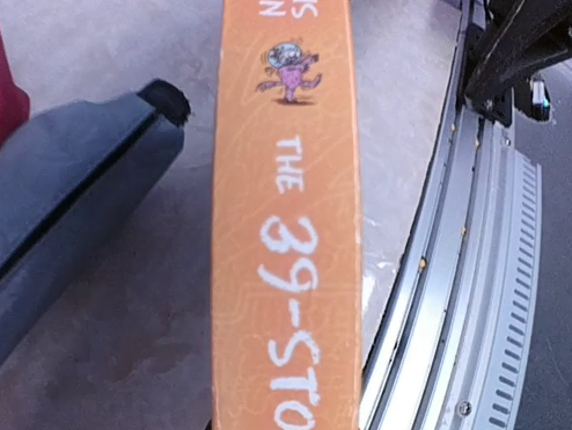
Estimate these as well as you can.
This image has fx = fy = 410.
<question>How far is the grey zip pouch at 27,237 from where the picture was taken?</question>
<answer>about 14.9 cm</answer>
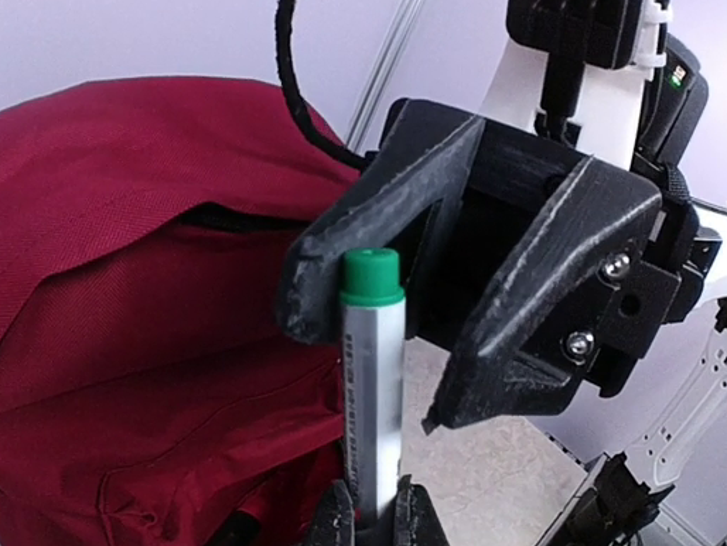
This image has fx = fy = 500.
<question>How far is the upright green-capped marker at 374,388 from where the picture was taken?</question>
<answer>about 8.3 cm</answer>
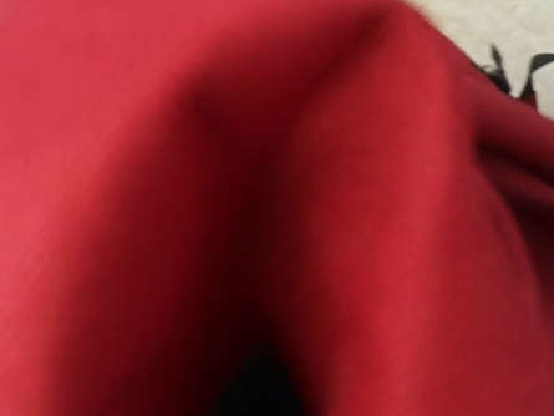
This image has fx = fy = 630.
<question>How far is the spot at 496,54 from where the picture was taken?</question>
<answer>about 48.6 cm</answer>
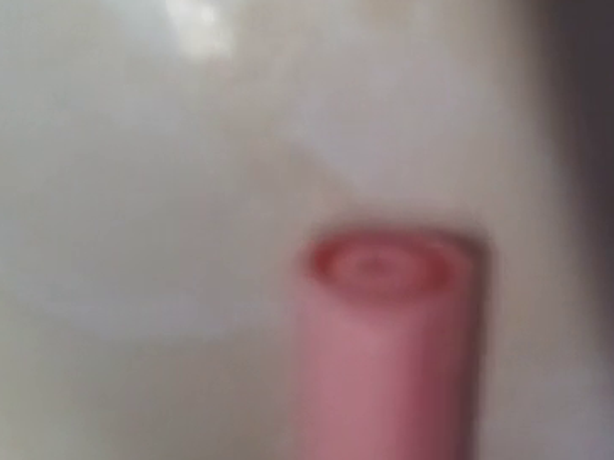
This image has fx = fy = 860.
<question>How far is the spot at 569,137 from where the picture was taken?</question>
<answer>about 5.5 cm</answer>
